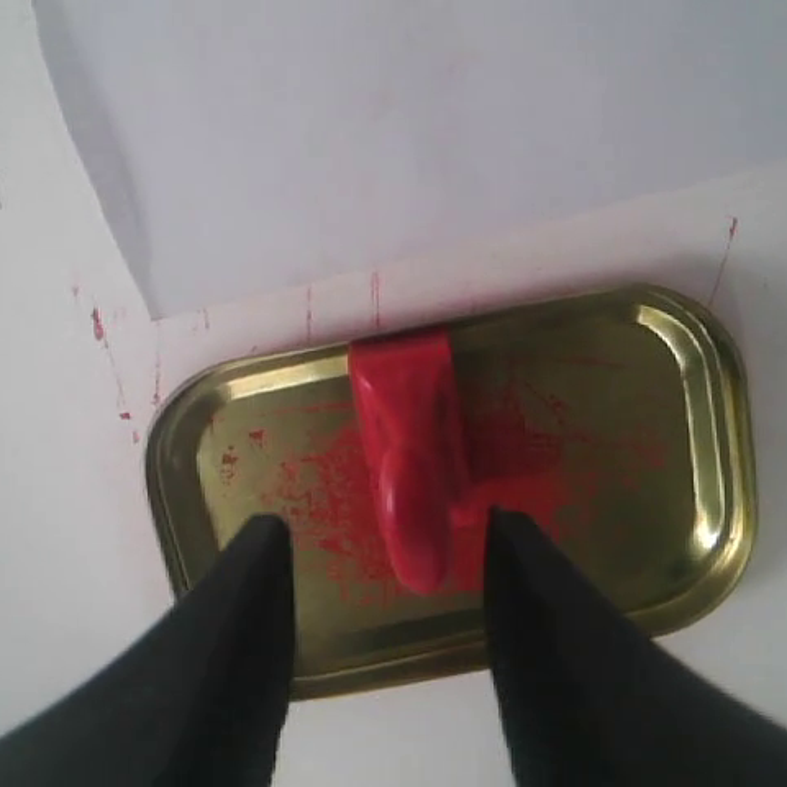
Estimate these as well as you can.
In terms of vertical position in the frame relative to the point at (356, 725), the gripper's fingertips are further up.
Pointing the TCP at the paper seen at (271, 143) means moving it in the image up.
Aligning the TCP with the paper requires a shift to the left.
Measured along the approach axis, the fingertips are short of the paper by 3.0 inches.
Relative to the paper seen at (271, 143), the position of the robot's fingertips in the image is lower.
